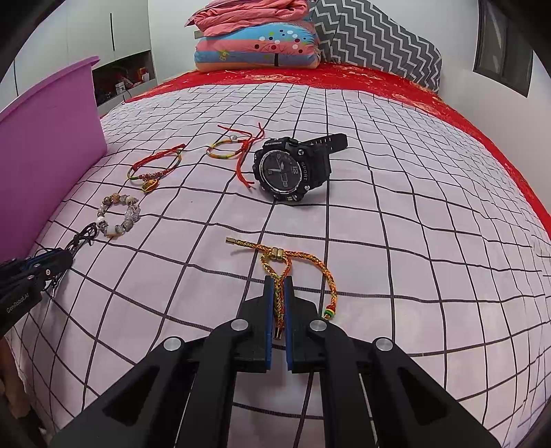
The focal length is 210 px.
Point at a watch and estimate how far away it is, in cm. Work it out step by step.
Position in the image: (288, 168)
Edges: (253, 171), (330, 166)
Size in pixels = sqrt((330 - 253)^2 + (171 - 166)^2) = 77 px
Actual size ≈ 6.6 cm
Distance = focal length * actual size / size in pixels = 210 * 6.6 / 77 = 18.0 cm
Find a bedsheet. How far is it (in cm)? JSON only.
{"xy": [433, 246], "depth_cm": 14.9}
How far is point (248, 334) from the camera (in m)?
0.073
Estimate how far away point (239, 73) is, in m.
0.739
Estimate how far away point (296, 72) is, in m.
0.734
